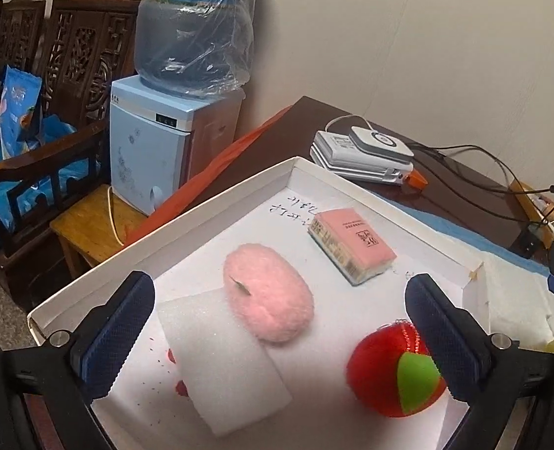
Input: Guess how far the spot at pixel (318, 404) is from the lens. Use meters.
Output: ~0.17 meters
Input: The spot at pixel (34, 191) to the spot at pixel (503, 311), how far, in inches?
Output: ~39 inches
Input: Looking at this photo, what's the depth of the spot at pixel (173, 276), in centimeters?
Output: ~22 centimeters
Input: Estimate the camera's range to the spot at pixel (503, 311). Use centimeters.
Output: ~28 centimeters
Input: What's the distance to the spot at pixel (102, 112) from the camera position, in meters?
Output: ~0.81 meters
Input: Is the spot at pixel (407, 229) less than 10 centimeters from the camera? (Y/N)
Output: N
